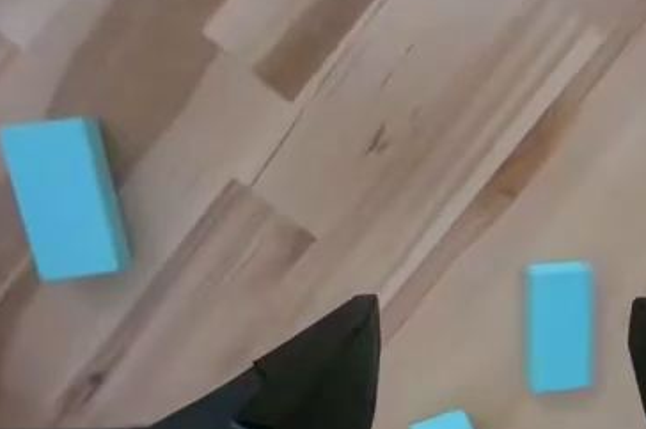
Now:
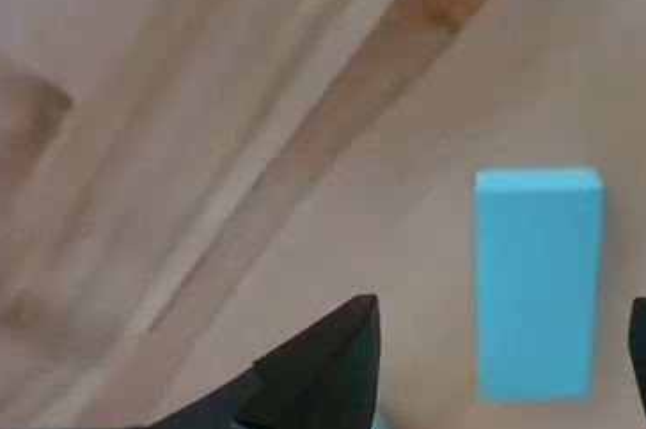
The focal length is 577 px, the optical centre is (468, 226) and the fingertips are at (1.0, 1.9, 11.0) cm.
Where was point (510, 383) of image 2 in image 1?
[552, 380]
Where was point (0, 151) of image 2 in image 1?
[267, 268]
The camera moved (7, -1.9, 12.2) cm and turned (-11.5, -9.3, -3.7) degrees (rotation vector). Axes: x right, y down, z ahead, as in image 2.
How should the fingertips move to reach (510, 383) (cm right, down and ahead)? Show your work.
In image 1: (552, 380)
Lens distortion: small
Without the rotation = (552, 380) rotated by (11.5, 9.3, 3.7) degrees = (640, 272)
Disparity in x = 640 - 510 = 130 px
Pixels from centre = 640 - 468 = 172 px
Depth = (focal length * move right - pixels from centre * move ahead) / disparity = (577 * 7 - 172 * 12.2) / 130 = (4039 - 2098.4) / 130 = 1940.6 / 130 = 14.9 cm
Right of the camera = (x - centre x) * depth / focal length = (510 - 468) * 14.9 / 577 = 1.1 cm
Down from the camera = (y - centre y) * depth / focal length = (383 - 226) * 14.9 / 577 = 4.1 cm
Offset = (right, down, depth) - fingertips = (1.1, 4.1, 14.9) - (1.0, 1.9, 11.0) = (0.1, 2.2, 3.9) cm
Between the fingers? no
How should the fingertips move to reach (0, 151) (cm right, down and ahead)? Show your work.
In image 1: (267, 268)
Lens distortion: small
Without the rotation = (267, 268) rotated by (11.5, 9.3, 3.7) degrees = (368, 142)
Disparity in x = 368 - 0 = 368 px
Pixels from centre = 368 - 468 = -100 px
Depth = (focal length * move right - pixels from centre * move ahead) / disparity = (577 * 7 - (-100) * 12.2) / 368 = (4039 - (-1220)) / 368 = 5259 / 368 = 14.3 cm
Right of the camera: about -11.8 cm
Down from the camera: about -1.9 cm
Offset = (right, down, depth) - fingertips = (-11.8, -1.9, 14.3) - (1.0, 1.9, 11.0) = (-12.8, -3.8, 3.3) cm
Between the fingers? no
